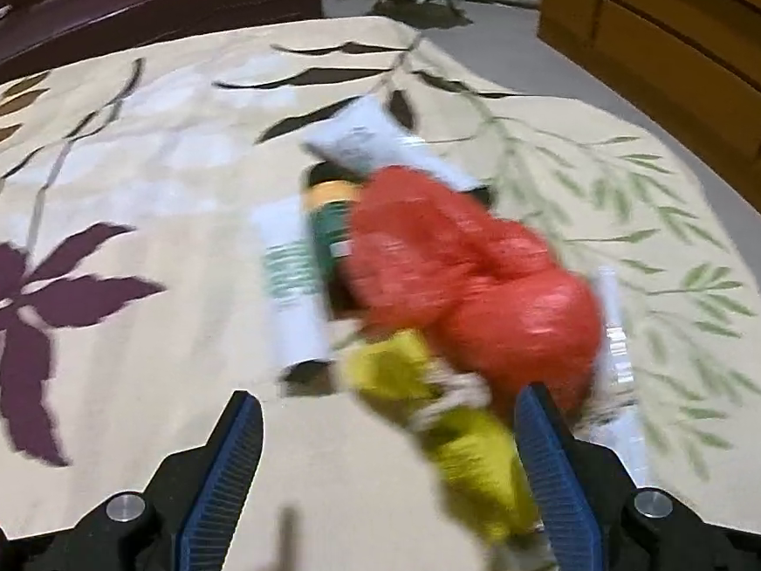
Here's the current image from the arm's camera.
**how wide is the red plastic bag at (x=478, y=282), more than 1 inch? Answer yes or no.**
Yes

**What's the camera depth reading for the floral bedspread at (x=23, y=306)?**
Approx. 7.6 inches

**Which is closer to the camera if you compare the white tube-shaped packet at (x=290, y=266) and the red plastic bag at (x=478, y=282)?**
The red plastic bag

